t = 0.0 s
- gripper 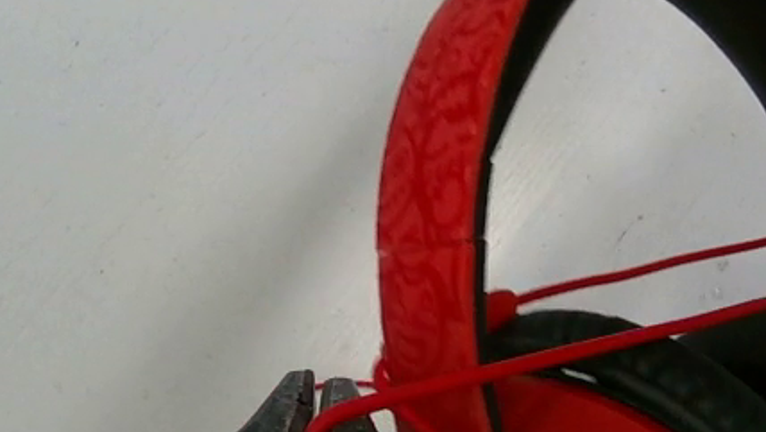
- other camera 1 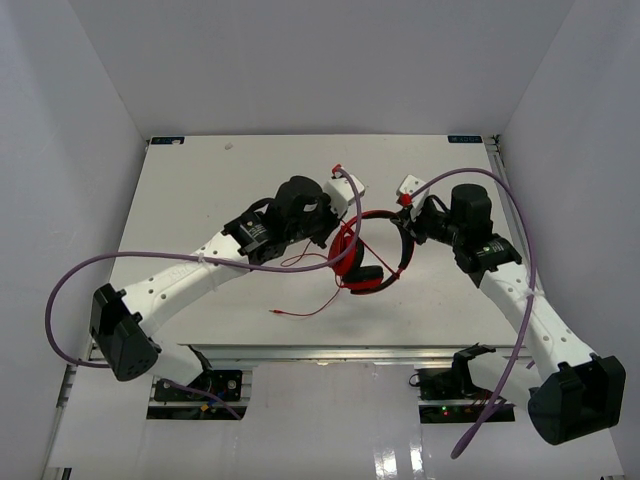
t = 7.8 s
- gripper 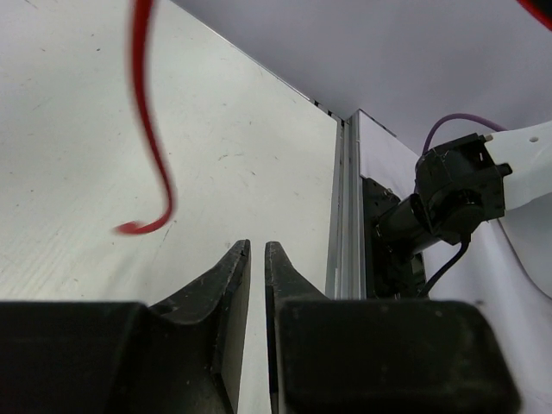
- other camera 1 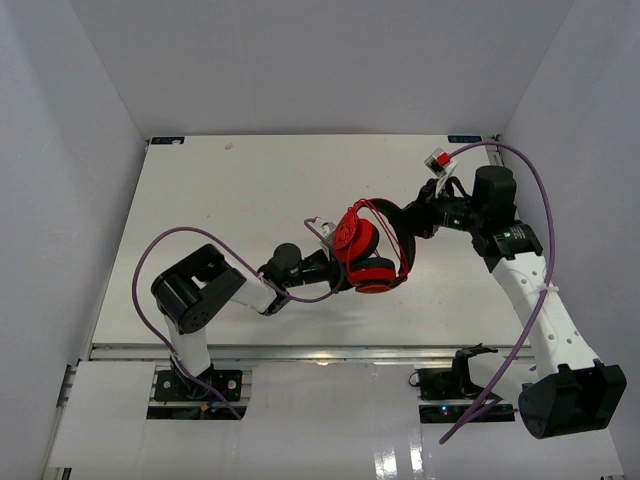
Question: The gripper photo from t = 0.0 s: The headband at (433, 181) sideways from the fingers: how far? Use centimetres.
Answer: Centering the tool tip on the headband at (433, 181) calls for a sideways translation of 2.3 centimeters to the right.

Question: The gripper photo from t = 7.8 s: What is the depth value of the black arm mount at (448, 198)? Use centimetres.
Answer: The depth of the black arm mount at (448, 198) is 33.0 centimeters.

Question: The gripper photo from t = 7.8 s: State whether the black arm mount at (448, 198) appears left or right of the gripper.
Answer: With respect to the fingers, the black arm mount at (448, 198) is located on the right.

